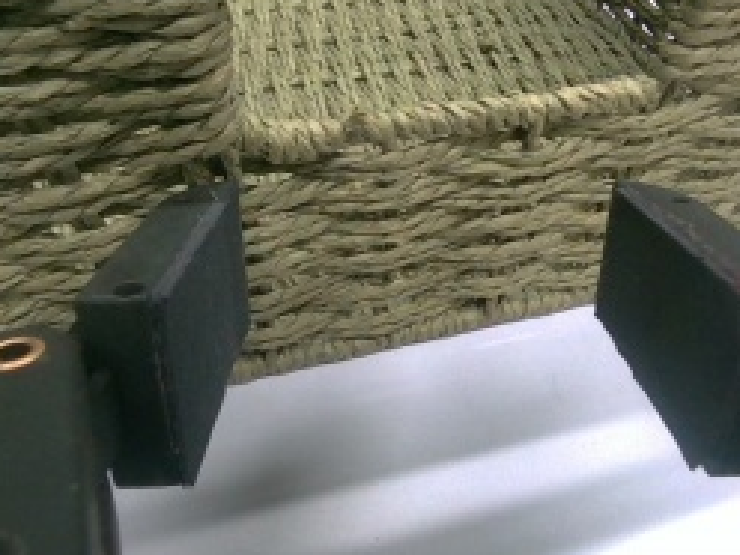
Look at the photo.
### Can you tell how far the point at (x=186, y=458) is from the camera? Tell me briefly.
The camera is separated from the point at (x=186, y=458) by 3.2 in.

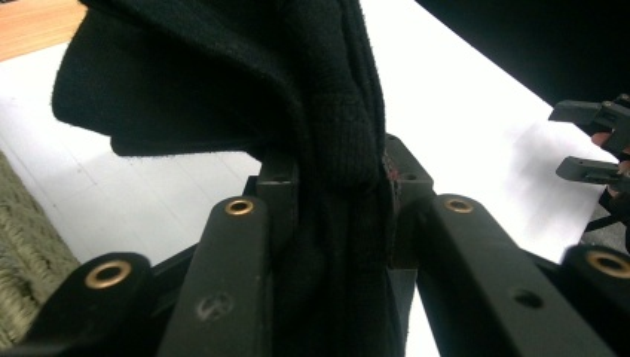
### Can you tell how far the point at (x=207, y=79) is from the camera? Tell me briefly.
The camera is separated from the point at (x=207, y=79) by 3.6 in.

